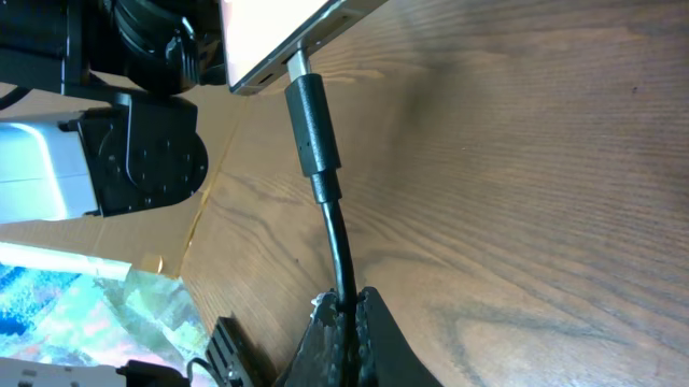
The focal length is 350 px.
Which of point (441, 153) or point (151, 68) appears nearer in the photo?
point (151, 68)

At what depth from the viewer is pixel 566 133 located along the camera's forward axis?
0.758 feet

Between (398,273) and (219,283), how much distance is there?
405 millimetres

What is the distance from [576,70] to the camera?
240 mm

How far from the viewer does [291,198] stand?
1.617 feet

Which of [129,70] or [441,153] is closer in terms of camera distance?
[129,70]

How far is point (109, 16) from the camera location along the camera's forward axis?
179mm

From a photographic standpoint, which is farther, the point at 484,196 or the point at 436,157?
the point at 436,157

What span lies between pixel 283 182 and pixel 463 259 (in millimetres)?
330

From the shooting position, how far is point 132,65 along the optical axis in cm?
19.4

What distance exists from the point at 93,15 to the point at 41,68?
3.8cm

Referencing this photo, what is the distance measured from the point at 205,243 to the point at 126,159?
1.883 feet

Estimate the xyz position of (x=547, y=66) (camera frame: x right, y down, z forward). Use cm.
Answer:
(15.3, -9.3, 25.7)

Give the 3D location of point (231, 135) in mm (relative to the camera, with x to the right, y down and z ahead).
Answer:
(-252, -129, 806)

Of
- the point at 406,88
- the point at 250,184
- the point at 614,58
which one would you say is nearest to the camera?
the point at 614,58

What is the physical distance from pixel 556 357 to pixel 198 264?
0.664 m

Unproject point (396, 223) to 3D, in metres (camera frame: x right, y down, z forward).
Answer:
(0.051, 0.029, 0.323)

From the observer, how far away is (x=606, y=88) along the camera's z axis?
221 mm

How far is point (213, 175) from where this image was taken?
0.800 metres

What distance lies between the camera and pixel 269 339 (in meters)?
0.427

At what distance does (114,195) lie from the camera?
0.628 feet

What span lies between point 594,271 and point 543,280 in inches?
1.11

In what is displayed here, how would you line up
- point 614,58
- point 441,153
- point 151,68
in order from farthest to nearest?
1. point 441,153
2. point 614,58
3. point 151,68
